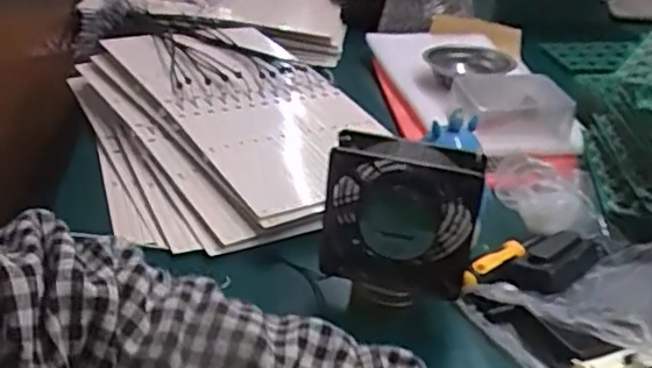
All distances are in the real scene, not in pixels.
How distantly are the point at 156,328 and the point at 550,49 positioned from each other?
95.8 centimetres

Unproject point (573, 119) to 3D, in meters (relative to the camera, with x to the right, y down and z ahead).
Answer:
(0.298, -0.078, 0.830)

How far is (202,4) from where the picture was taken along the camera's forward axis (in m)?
1.11

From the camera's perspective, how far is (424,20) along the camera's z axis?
109.6 cm

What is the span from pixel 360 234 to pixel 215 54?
0.46 metres

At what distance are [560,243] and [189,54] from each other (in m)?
0.52

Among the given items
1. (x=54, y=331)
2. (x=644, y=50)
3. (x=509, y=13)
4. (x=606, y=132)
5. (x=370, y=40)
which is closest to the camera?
(x=54, y=331)

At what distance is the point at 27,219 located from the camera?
12.47 inches

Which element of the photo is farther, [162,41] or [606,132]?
[162,41]

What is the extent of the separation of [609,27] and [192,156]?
898 mm

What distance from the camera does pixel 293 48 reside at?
1059mm

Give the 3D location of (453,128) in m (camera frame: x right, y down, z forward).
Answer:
(0.111, -0.048, 0.599)

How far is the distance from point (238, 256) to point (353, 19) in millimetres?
583

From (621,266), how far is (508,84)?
0.31 m

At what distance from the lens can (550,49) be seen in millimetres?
1112

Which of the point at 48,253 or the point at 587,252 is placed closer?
the point at 48,253

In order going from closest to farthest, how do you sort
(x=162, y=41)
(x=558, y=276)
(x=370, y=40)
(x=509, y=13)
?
(x=558, y=276), (x=162, y=41), (x=370, y=40), (x=509, y=13)

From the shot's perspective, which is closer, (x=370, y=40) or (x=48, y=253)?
(x=48, y=253)

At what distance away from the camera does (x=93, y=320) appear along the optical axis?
0.29m

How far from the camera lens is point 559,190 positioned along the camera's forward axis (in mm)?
657

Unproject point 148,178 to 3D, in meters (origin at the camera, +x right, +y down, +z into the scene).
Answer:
(-0.187, -0.006, 0.726)

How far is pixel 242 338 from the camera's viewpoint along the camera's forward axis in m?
0.31

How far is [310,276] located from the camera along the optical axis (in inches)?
24.17
